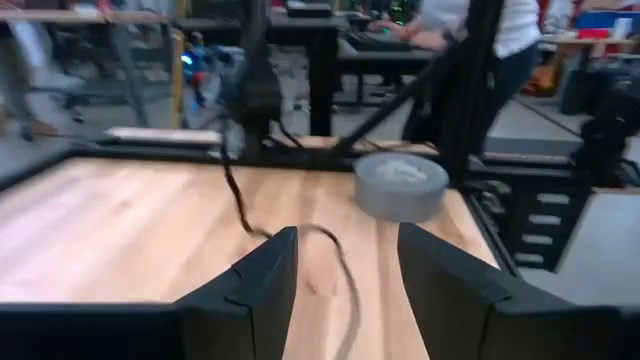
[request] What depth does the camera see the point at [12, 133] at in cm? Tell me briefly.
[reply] Approximately 286.9 centimeters.
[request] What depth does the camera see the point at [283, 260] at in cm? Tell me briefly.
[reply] Approximately 7.7 centimeters.
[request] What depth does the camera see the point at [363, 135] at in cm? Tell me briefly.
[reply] Approximately 56.4 centimeters.
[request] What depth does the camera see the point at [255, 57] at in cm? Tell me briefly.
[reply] Approximately 51.5 centimeters.
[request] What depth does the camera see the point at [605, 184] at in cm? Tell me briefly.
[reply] Approximately 54.6 centimeters.
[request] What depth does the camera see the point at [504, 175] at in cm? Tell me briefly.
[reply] Approximately 56.1 centimeters.
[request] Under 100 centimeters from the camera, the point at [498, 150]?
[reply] no
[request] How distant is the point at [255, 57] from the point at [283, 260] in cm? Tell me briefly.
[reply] Best guess: 49.9 centimeters.
